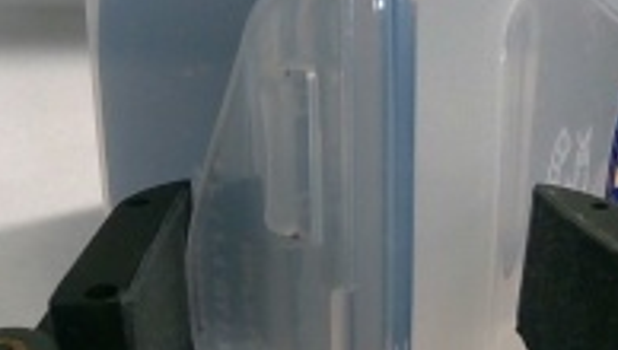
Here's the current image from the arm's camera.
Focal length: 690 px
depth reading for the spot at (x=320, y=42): 89mm
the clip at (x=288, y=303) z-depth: 97mm
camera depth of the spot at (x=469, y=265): 124mm
